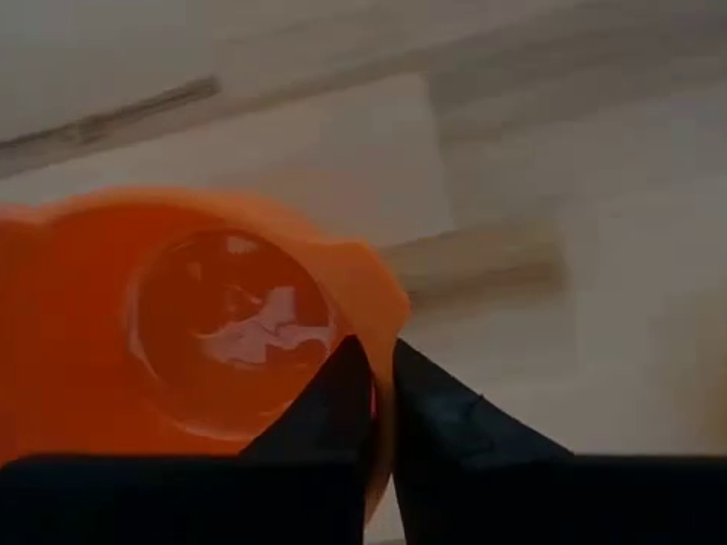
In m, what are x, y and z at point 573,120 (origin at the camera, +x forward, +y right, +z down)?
(0.122, 0.051, -0.037)

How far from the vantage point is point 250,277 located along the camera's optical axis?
127mm

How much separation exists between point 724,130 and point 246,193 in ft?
0.388

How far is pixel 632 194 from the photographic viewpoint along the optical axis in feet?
0.414

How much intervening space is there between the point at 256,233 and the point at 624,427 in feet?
0.383

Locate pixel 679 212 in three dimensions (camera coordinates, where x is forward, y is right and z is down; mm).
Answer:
(127, 79, -15)

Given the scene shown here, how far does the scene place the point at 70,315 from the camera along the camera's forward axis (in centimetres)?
12.0

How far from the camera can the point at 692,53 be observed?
11.8 centimetres

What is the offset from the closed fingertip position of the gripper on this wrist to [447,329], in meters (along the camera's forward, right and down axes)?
(0.027, 0.019, -0.004)

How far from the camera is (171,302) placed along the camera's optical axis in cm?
12.8

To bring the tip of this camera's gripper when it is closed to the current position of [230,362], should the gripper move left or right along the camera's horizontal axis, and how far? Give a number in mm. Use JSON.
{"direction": "left", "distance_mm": 40}

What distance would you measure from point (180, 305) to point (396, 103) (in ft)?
0.250

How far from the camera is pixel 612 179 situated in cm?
12.5

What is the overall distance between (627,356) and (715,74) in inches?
2.85

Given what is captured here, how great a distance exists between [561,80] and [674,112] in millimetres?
28

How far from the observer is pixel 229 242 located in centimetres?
12.5

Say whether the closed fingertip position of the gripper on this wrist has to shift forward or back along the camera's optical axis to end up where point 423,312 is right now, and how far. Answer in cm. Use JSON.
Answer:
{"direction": "forward", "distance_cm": 2.6}

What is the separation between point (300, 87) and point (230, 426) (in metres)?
0.090

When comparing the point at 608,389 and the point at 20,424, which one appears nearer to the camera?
the point at 20,424

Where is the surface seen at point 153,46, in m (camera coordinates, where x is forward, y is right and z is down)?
(0.119, -0.052, -0.057)

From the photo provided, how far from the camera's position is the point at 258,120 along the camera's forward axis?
0.124 m

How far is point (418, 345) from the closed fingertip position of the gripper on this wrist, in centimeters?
3.1

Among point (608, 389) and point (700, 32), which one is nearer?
point (700, 32)

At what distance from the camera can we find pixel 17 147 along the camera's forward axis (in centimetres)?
12.7
